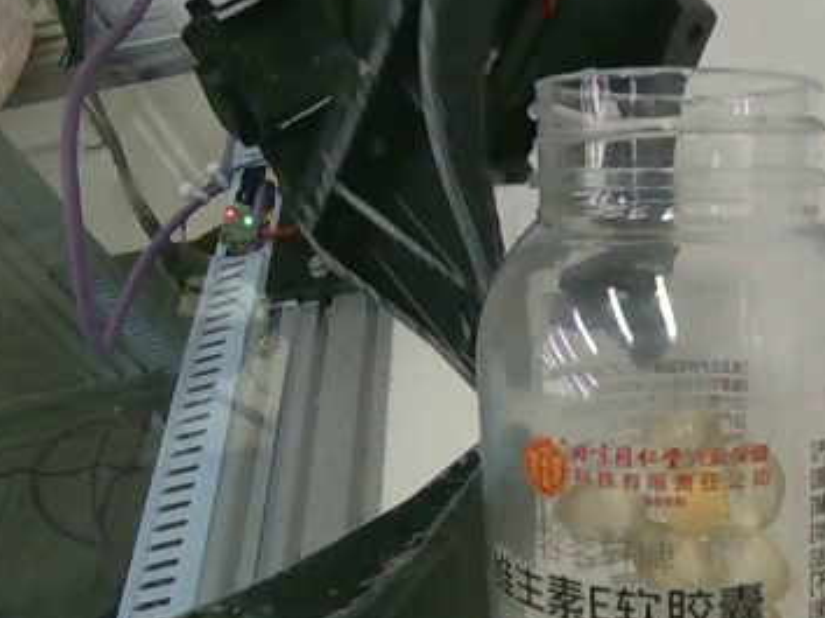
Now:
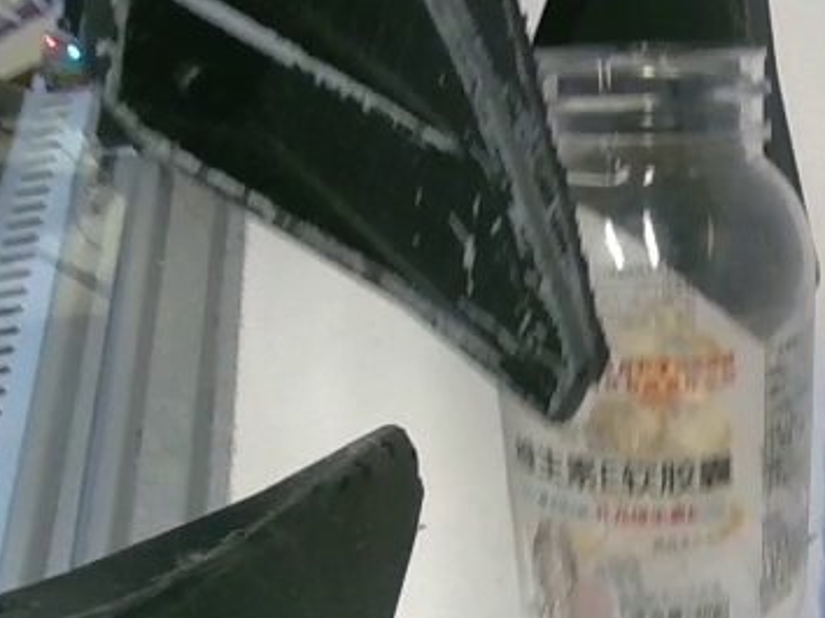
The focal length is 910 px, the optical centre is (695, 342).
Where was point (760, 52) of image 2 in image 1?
moved
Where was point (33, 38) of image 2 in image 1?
[218, 210]
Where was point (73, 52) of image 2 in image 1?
[248, 220]
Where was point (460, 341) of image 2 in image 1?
moved
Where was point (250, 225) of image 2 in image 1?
[392, 361]
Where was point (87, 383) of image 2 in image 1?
[254, 512]
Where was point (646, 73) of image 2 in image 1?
moved
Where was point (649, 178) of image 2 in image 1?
moved
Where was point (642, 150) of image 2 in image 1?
moved
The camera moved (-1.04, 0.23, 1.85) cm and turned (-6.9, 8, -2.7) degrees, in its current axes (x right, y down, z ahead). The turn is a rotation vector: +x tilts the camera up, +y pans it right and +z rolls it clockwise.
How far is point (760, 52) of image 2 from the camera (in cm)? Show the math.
In image 1: it moved, so can't triangulate
Depth ≈ 15.1 cm
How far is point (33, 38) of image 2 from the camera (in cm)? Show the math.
In image 1: (218, 210)
Lens distortion: too large to triangulate
Depth ≈ 53.4 cm
